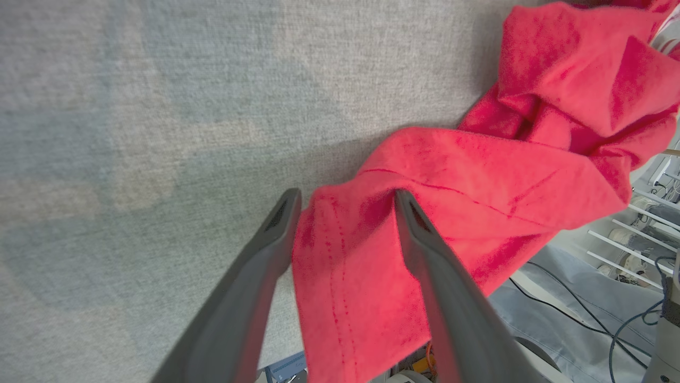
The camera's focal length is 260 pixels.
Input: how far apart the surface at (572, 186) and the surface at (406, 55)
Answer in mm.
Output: The distance is about 120 mm.
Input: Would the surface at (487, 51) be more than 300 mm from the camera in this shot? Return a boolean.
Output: False
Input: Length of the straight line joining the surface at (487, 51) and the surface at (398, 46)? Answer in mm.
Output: I get 56 mm.
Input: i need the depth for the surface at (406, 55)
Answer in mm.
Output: Roughly 112 mm.
